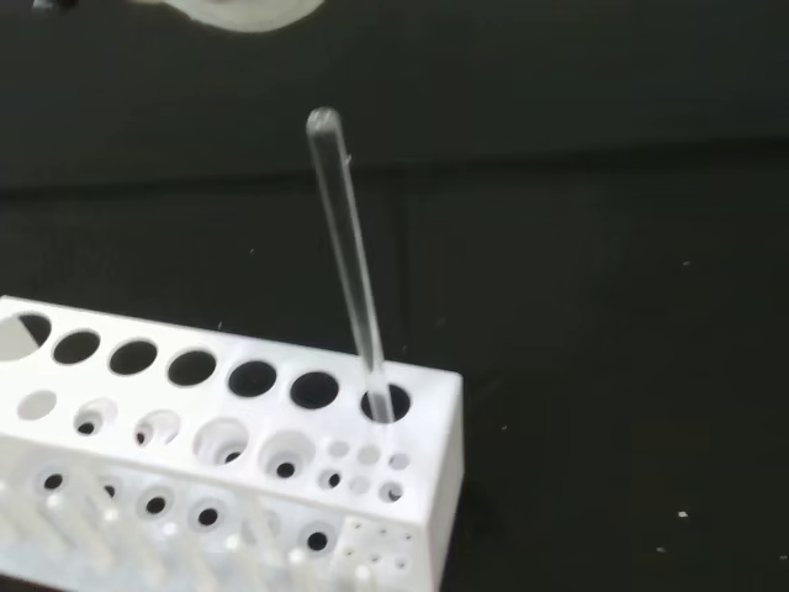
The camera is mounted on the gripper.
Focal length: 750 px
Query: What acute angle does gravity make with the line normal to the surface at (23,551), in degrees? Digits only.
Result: 9
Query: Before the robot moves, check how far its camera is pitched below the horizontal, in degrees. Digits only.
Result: 48
